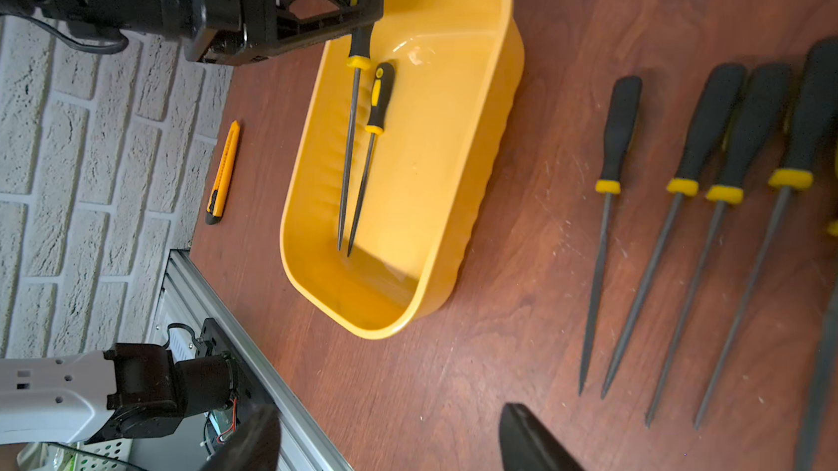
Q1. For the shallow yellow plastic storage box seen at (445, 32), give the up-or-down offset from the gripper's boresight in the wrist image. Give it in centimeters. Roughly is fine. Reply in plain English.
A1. In the gripper frame, the shallow yellow plastic storage box's up/down displacement from the approach line is 10 cm up.

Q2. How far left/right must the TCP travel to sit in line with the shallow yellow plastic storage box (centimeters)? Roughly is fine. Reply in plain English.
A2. Relative to the jaws, the side-to-side position of the shallow yellow plastic storage box is 4 cm to the right.

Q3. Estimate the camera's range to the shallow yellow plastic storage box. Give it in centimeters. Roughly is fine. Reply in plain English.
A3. Seen from the camera, the shallow yellow plastic storage box lies at a depth of 28 cm.

